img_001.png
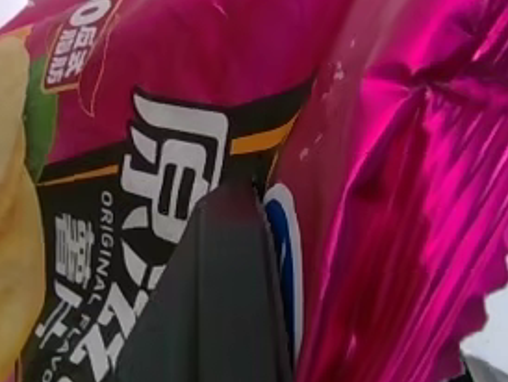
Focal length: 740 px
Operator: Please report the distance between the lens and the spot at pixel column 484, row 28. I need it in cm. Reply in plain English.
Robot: About 6.4 cm from the camera.
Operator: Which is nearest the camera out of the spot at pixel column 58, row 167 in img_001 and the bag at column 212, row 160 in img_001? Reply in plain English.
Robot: The bag at column 212, row 160 in img_001 is the nearer one.
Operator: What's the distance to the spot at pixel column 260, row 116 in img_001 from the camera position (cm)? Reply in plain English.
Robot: I'd say 10.1 cm.
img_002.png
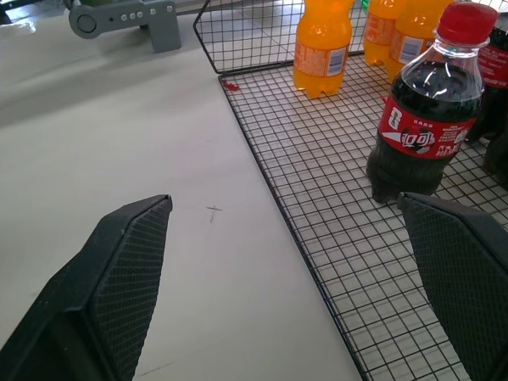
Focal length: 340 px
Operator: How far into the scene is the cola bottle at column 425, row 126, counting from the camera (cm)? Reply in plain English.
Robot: That's 23.4 cm.
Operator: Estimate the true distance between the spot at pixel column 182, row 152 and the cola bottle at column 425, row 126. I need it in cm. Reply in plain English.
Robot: The distance is about 22.3 cm.
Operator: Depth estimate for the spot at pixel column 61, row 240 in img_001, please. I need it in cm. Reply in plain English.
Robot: The depth is 13.1 cm.
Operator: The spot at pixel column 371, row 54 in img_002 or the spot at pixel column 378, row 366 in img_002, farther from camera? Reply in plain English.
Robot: It's the spot at pixel column 371, row 54 in img_002.
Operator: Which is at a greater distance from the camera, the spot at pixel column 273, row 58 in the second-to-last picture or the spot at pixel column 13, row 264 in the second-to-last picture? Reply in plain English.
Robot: The spot at pixel column 13, row 264 in the second-to-last picture, it's more distant.
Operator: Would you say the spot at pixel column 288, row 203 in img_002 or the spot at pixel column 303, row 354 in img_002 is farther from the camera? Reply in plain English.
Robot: That would be the spot at pixel column 288, row 203 in img_002.
